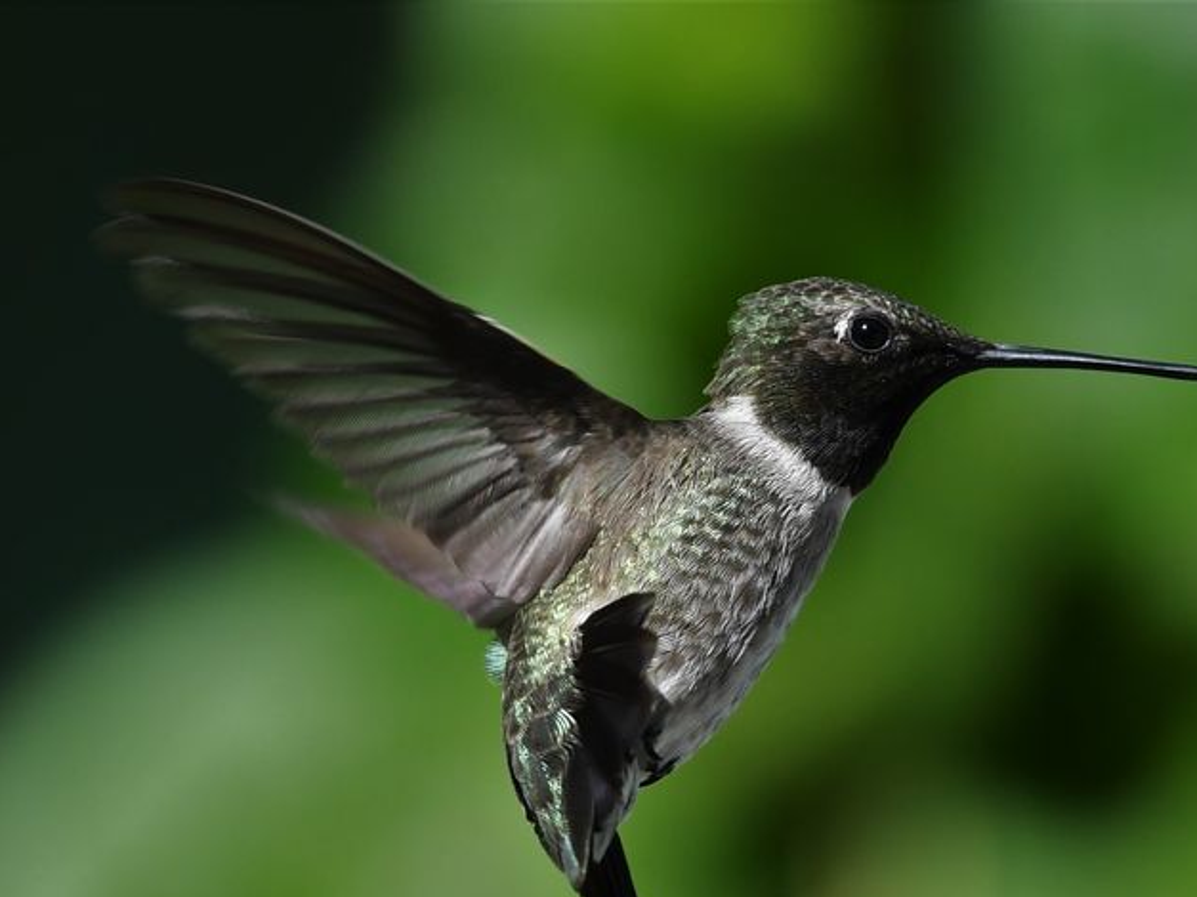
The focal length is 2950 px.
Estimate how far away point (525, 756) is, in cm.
23.0
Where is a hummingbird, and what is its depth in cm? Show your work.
Location: (564, 485)
Endpoints: (98, 241), (800, 600)
Apparent span = sqrt((800 - 98)**2 + (600 - 241)**2) = 788 px
True span ~ 5.9 cm
Depth = focal length * true span / apparent span = 2950 * 5.9 / 788 = 22.1 cm
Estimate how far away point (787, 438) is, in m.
0.220
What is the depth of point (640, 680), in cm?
21.0
